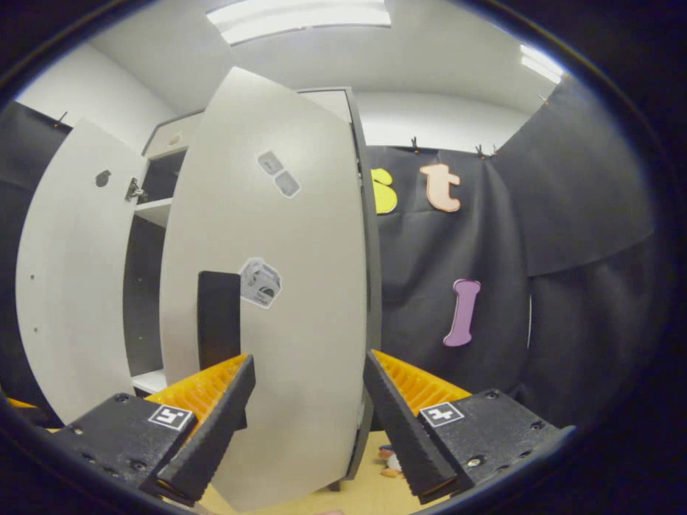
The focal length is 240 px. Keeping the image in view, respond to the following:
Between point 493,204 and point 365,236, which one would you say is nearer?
point 365,236

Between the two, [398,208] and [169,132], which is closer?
[169,132]

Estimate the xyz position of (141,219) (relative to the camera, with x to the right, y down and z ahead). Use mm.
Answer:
(-460, -108, 393)

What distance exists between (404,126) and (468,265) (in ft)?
2.84

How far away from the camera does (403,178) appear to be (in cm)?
96.4

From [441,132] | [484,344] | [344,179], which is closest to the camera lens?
[344,179]

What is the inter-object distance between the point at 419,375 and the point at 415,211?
0.89m

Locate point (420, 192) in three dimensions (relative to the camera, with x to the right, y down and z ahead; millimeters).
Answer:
(337, -310, 935)

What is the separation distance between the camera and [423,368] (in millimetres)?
797

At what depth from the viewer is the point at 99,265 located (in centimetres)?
26.1

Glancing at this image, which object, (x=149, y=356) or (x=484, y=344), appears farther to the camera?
(x=484, y=344)

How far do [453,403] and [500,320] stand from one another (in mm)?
961

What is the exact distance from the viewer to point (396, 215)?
0.91m

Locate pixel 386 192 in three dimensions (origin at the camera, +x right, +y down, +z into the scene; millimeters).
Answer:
(185, -304, 940)

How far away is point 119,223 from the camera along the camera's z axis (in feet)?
1.03

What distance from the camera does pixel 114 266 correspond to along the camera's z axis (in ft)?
1.00

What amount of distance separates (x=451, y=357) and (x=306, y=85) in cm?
192.9

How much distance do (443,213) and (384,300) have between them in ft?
1.52

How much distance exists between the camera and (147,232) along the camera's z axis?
1.372 feet

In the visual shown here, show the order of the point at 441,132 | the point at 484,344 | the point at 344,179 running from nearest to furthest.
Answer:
the point at 344,179 → the point at 484,344 → the point at 441,132

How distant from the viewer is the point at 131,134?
0.96 m

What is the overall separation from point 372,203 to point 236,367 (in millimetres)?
320

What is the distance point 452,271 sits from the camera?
846 millimetres
